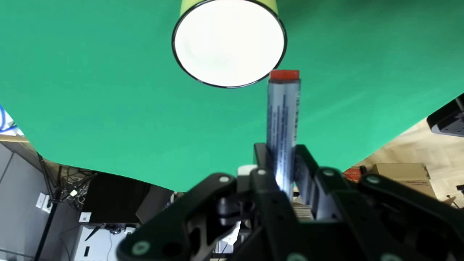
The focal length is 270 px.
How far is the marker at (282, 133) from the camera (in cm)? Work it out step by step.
True size: about 1.7 cm
Endpoints: (266, 132), (296, 134)
Apparent size = sqrt((296 - 266)^2 + (134 - 132)^2) = 30 px
Distance = focal length * true size / apparent size = 270 * 1.7 / 30 = 15.3 cm
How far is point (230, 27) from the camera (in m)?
0.213
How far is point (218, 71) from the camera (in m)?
0.250
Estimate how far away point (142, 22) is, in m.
0.295
